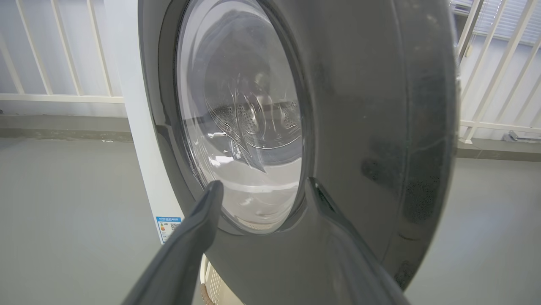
the surface at [69, 112] distance from viewpoint	1233 mm.
the surface at [493, 36] depth from viewpoint	1060 mm.
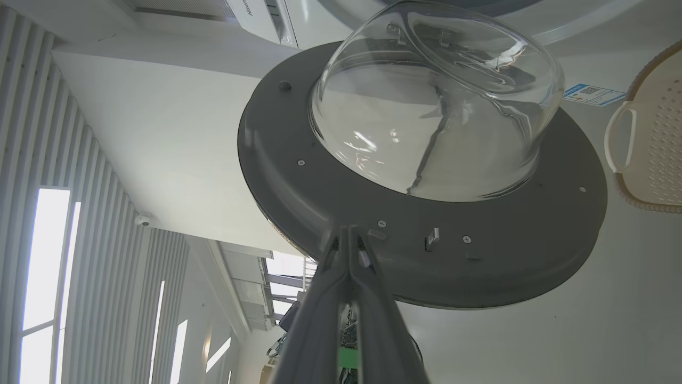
the surface at [294, 18] distance from viewpoint	474 mm.
the surface at [183, 18] depth from viewpoint	1890 mm.
